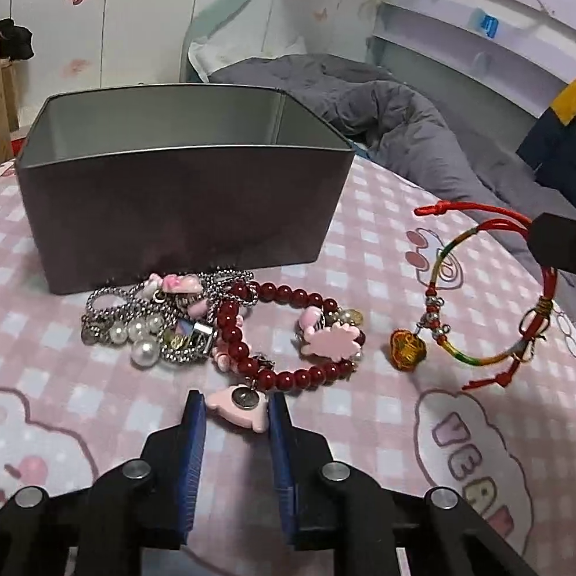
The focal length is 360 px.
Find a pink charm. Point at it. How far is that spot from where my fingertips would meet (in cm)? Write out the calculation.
Where the fingertips would meet: at (237, 408), depth ≈ 13.1 cm
Pink charm: at (238, 409), depth ≈ 12.4 cm
Ahead = object depth − fingertip depth = 12.4 − 13.1 = -0.7 cm
Right of the fingertips ≈ 0.0 cm
Down from the fingertips ≈ -0.2 cm
Straight-line distance = √(ahead² + right² + down²) = √((-0.7)² + 0.0² + (-0.2)²) = 0.7 cm
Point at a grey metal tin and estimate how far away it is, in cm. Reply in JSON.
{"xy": [176, 189], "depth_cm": 13.2}
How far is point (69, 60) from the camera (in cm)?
111.1
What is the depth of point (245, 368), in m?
0.133
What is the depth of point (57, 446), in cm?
11.2
